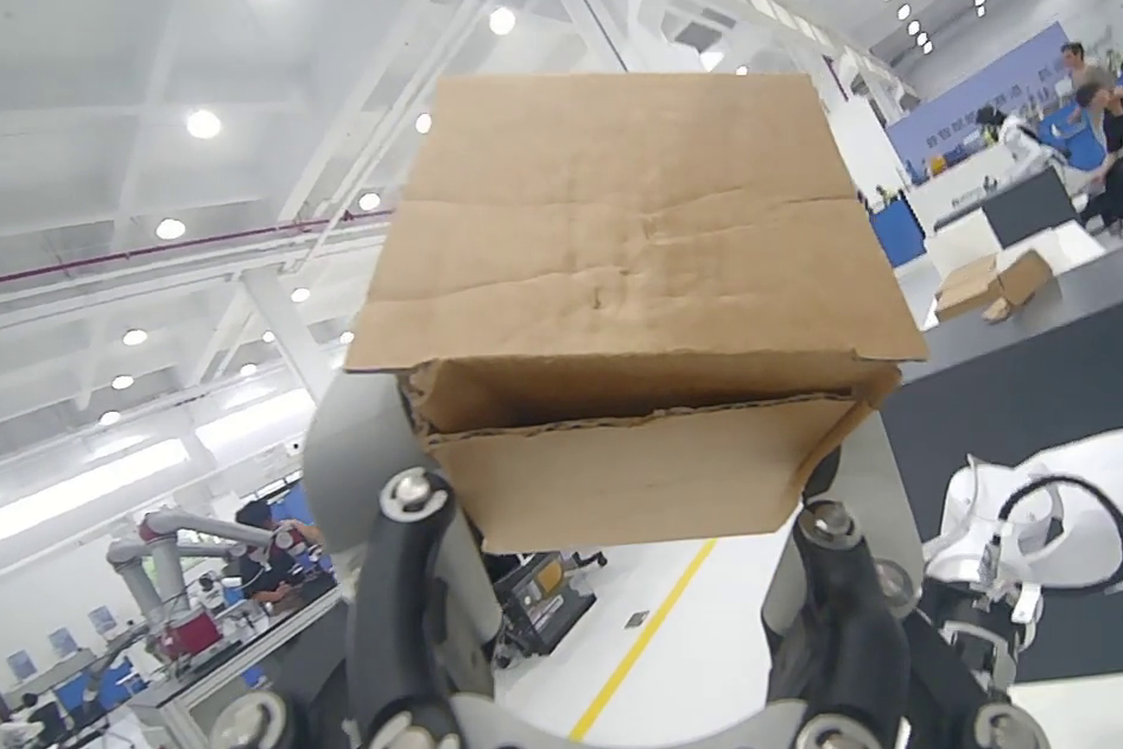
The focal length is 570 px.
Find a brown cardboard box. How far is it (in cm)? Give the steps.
Location: (632, 302)
Endpoints: (361, 315), (906, 308)
Apparent size = sqrt((906 - 361)^2 + (315 - 308)^2) = 545 px
Real size ≈ 8.6 cm
Depth = focal length * real size / apparent size = 570 * 8.6 / 545 = 9.0 cm
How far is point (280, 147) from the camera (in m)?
4.818
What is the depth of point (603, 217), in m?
0.101
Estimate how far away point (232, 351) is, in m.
6.452
